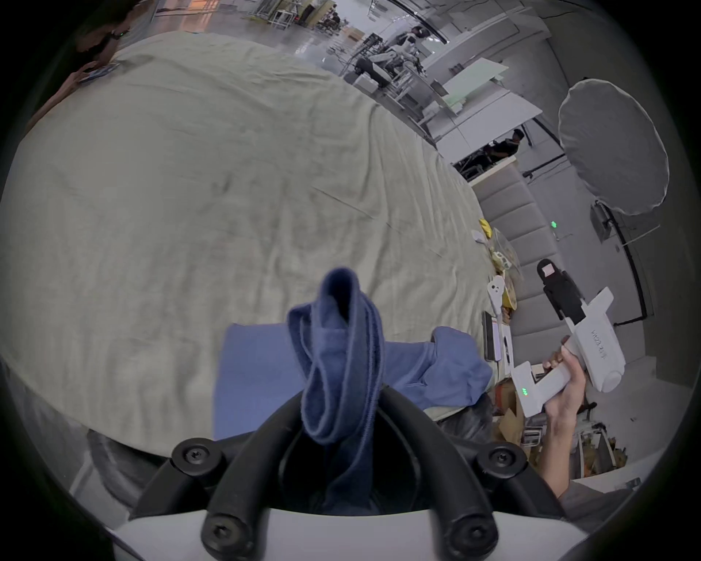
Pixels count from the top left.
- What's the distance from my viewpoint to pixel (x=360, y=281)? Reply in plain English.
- In this image, the depth of pixel (x=360, y=281) is roughly 30.3 cm.
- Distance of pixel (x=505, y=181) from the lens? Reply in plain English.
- Relative to the camera, pixel (x=505, y=181) sits at a depth of 92.0 cm.
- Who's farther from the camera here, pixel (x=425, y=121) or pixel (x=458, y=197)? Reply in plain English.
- Checking pixel (x=425, y=121) against pixel (x=458, y=197), the farther from the camera turns out to be pixel (x=425, y=121).
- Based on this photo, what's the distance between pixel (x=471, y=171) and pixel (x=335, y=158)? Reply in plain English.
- Measured in 3D, the distance from pixel (x=471, y=171) to pixel (x=335, y=158) is 392.5 cm.
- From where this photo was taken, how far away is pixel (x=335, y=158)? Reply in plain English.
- Looking through the camera, pixel (x=335, y=158) is about 36.3 cm away.
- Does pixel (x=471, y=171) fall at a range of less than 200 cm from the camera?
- no
